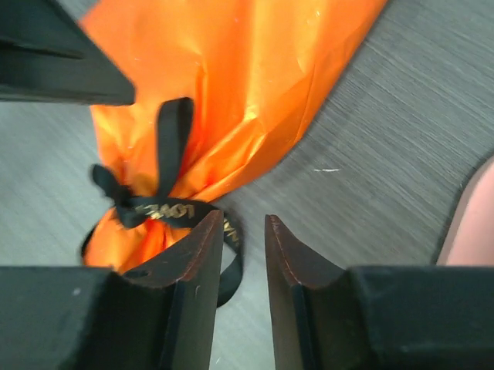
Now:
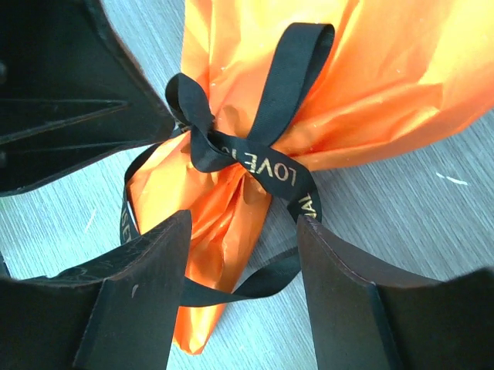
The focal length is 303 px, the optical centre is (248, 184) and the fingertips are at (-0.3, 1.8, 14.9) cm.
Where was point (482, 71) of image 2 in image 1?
[279, 100]
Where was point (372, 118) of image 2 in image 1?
[231, 152]
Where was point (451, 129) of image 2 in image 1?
[289, 140]
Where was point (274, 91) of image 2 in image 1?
[162, 154]
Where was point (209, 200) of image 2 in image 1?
[147, 247]
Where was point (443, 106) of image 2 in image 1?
[266, 131]
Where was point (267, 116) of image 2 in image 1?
[163, 173]
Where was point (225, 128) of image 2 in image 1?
[141, 191]
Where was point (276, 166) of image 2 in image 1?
[174, 207]
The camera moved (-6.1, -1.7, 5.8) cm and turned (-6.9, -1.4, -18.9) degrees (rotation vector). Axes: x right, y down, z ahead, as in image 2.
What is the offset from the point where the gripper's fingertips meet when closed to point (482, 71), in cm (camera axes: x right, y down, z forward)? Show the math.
In image 1: (279, 100)
Lens distortion: small
With the camera's turn undone = (279, 100) rotated by (6.9, 1.4, 18.9) degrees = (321, 76)
Disparity in x = 321 − 482 = -161 px
Pixels from centre = 321 − 248 = 73 px
Depth = (focal length × move right − pixels from centre × move ahead) ÷ disparity = (303 × (-6.1) − 73 × 5.8) ÷ (-161) = (-1848.3 − 423.4) ÷ (-161) = -2271.7 ÷ (-161) = 14.1 cm
Right of the camera = (x − centre x) × depth ÷ focal length = (482 − 248) × 14.1 ÷ 303 = 10.9 cm
Down from the camera = (y − centre y) × depth ÷ focal length = (71 − 184) × 14.1 ÷ 303 = -5.3 cm
From the fingertips = (right, down, depth) − fingertips = (10.9, -5.3, 14.1) − (-0.3, 1.8, 14.9) = (11.2, -7.1, -0.8) cm
Is that point where the fingertips would close? no
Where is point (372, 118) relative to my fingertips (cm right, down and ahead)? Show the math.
In image 1: (231, 152)
Lens distortion: small
With the camera's turn undone = (231, 152) rotated by (6.9, 1.4, 18.9) degrees = (256, 112)
Disparity in x = 256 − 372 = -116 px
Pixels from centre = 256 − 248 = 8 px
Depth = (focal length × move right − pixels from centre × move ahead) ÷ disparity = (303 × (-6.1) − 8 × 5.8) ÷ (-116) = (-1848.3 − 46.4) ÷ (-116) = -1894.7 ÷ (-116) = 16.3 cm
Right of the camera = (x − centre x) × depth ÷ focal length = (372 − 248) × 16.3 ÷ 303 = 6.7 cm
Down from the camera = (y − centre y) × depth ÷ focal length = (118 − 184) × 16.3 ÷ 303 = -3.6 cm
From the fingertips = (right, down, depth) − fingertips = (6.7, -3.6, 16.3) − (-0.3, 1.8, 14.9) = (7.0, -5.4, 1.4) cm
Is that point where the fingertips would close? no
